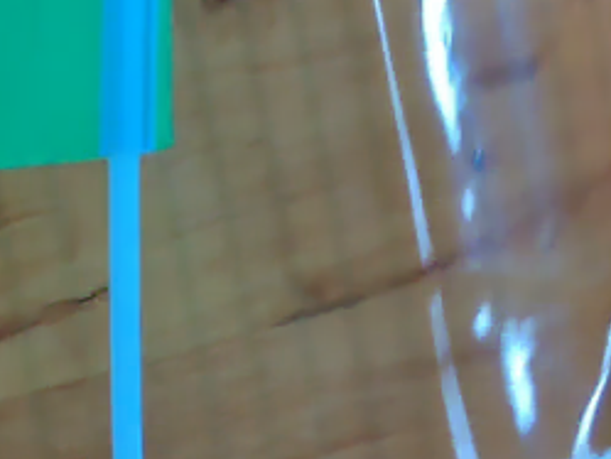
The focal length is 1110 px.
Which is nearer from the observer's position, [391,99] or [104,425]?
[104,425]

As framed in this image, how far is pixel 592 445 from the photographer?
916 mm

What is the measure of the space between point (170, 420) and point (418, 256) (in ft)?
0.736

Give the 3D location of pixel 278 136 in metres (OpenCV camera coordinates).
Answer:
(-0.019, -0.067, 0.798)

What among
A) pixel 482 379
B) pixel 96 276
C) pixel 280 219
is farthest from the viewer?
pixel 482 379

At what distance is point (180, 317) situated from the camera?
0.771 meters

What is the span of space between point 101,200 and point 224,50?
137mm

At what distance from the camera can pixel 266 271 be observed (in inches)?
31.39

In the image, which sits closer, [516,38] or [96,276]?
[96,276]

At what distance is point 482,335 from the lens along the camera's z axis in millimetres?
872

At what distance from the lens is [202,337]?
779 millimetres

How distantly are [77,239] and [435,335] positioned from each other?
28.6 centimetres

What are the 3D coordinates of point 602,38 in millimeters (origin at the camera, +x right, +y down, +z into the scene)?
(226, -147, 907)

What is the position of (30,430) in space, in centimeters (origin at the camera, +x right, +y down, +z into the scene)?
(-18.4, 13.6, 72.8)

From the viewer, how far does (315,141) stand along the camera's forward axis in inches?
31.88

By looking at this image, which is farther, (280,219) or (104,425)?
(280,219)

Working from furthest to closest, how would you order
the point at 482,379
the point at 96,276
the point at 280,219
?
the point at 482,379 > the point at 280,219 > the point at 96,276

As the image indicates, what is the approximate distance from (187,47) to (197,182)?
3.70 inches

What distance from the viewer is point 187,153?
30.32 inches

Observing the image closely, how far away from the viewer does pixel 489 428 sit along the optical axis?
0.877 m

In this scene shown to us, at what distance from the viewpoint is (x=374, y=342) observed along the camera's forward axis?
0.834 meters

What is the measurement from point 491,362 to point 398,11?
0.899 feet

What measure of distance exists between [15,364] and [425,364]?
31.0cm
